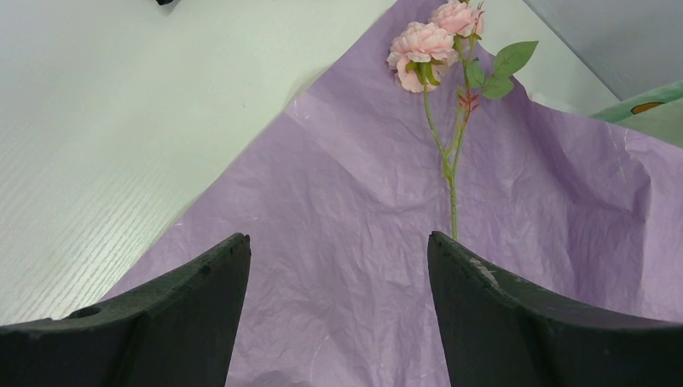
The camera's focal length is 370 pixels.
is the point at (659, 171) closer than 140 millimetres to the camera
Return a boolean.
false
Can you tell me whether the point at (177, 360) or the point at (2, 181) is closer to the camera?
point at (177, 360)
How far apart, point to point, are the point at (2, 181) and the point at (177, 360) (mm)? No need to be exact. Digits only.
290
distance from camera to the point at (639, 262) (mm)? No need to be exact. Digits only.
352
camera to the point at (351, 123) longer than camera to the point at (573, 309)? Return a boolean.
true
